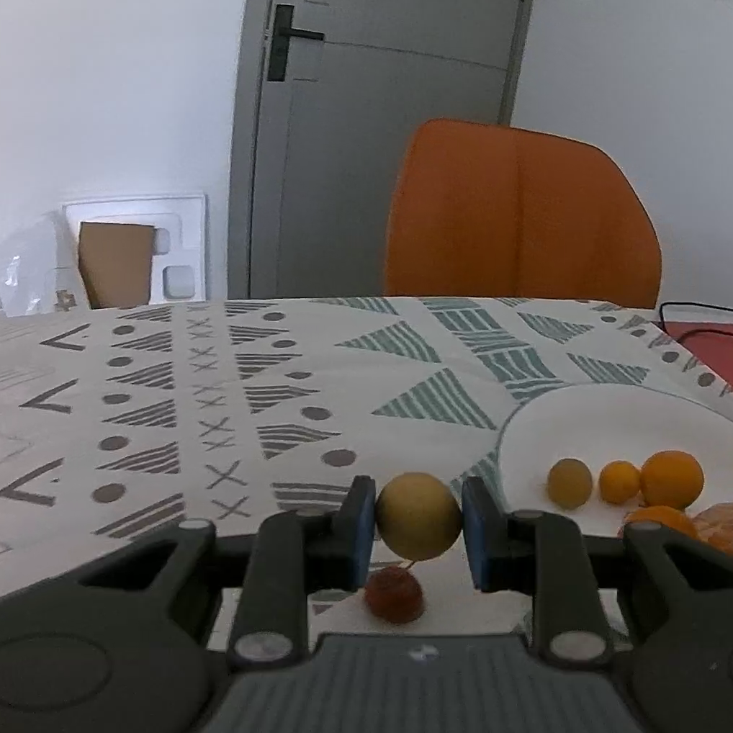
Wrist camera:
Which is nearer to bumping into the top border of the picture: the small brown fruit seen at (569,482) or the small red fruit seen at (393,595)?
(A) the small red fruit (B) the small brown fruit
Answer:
B
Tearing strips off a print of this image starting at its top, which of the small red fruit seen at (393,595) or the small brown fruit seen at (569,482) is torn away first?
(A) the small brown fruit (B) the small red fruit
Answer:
A
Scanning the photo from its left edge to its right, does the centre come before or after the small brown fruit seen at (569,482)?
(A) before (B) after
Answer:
A
